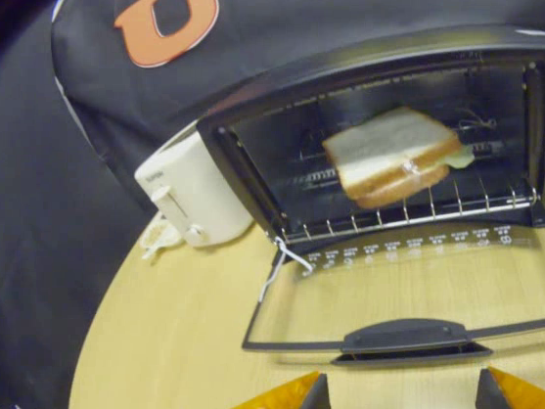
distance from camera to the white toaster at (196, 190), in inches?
15.0 in.
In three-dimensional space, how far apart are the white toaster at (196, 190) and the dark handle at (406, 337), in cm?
30.1 cm.
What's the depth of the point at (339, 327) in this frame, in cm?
23.9 cm.
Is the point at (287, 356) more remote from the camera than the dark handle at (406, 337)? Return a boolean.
True
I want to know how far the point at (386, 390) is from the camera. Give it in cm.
17.4 cm.
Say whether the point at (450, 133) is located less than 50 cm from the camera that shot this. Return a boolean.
True
